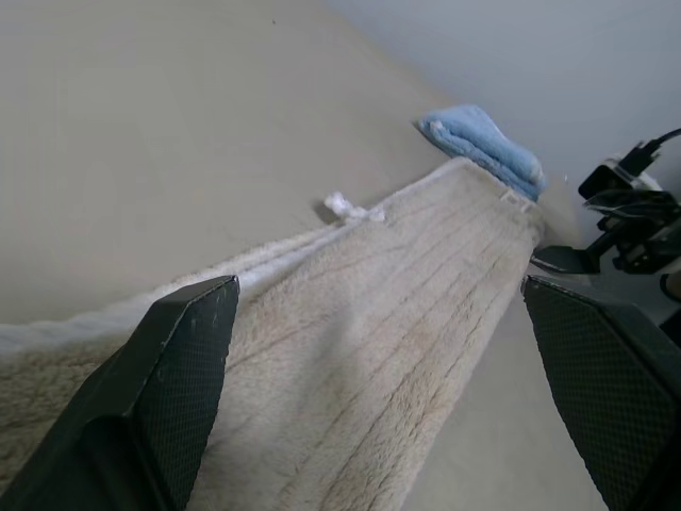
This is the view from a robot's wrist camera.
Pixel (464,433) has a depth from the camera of 0.181 m.
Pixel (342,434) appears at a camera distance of 0.144 m.
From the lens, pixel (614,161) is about 0.411 m away.
